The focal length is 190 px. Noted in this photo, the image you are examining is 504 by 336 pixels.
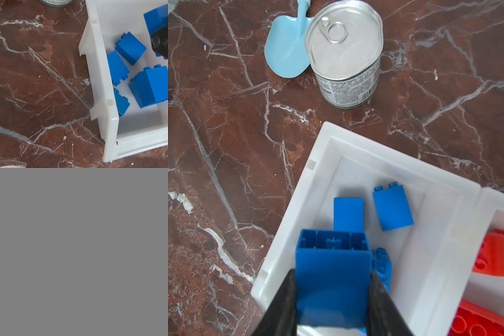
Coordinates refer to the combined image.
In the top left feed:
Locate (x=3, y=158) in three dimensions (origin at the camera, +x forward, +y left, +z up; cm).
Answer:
(23.3, 9.1, -8.0)

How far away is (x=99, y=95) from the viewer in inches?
9.69

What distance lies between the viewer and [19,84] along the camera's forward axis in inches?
10.23

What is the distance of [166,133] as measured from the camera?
0.772 feet

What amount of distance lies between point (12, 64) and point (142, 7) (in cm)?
18.7

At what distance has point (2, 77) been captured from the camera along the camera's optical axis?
0.850 feet

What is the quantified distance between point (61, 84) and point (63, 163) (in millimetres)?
96

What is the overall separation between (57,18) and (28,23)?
43mm

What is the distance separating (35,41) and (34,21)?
0.030 meters

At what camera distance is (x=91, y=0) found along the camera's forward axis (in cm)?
22.4

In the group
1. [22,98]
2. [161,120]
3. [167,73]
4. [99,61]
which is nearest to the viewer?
[99,61]

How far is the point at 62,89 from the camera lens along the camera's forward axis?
0.269 meters

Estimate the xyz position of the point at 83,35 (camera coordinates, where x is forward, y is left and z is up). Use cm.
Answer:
(25.8, -0.1, 6.1)

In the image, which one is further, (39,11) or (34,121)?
(39,11)

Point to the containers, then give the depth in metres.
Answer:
(145,141), 0.229 metres

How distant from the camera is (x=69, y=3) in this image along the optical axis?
31.0 centimetres

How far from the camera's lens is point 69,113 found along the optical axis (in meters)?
0.262

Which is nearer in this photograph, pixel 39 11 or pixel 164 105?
pixel 164 105
